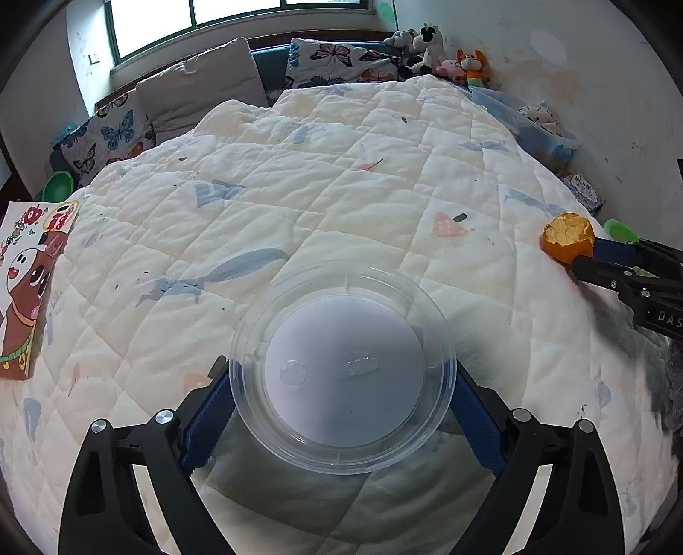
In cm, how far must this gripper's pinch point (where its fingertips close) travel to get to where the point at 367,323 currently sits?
2.8

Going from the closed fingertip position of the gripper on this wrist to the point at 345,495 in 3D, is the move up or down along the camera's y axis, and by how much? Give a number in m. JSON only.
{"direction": "down", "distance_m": 0.051}

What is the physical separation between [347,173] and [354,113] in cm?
13.9

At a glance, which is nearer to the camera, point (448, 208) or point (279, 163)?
point (448, 208)

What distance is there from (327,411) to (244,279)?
0.281ft

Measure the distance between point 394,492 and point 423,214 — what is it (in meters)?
0.166

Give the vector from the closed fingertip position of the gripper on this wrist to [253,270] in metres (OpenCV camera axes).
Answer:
(-0.050, -0.046, 0.015)

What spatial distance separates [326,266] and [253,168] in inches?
5.67

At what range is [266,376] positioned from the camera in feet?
0.350

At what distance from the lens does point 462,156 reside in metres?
0.224

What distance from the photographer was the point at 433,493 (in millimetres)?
83

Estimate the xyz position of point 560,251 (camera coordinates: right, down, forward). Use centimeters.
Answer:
(16.2, -2.9, 14.2)

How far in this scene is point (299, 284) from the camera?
0.401 feet

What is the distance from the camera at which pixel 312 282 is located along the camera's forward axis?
123mm

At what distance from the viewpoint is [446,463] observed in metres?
0.090

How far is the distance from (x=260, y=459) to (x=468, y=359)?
4.24 inches

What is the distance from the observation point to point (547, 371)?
10.9 cm

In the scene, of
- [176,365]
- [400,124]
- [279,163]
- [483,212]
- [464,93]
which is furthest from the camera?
[464,93]

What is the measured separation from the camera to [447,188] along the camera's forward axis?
19.0 cm

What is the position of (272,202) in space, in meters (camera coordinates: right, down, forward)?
(-0.049, -0.064, 0.179)

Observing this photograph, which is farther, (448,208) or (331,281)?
(448,208)

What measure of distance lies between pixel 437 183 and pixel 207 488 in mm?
253

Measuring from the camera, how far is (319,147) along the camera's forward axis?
0.223 metres

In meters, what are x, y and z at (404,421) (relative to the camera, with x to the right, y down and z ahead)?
(0.027, 0.054, 0.097)

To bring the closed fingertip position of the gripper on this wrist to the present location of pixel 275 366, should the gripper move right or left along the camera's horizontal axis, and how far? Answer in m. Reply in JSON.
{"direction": "left", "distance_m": 0.028}

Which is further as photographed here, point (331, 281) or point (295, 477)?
point (331, 281)

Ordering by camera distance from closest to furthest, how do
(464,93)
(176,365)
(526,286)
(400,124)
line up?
(176,365)
(526,286)
(400,124)
(464,93)
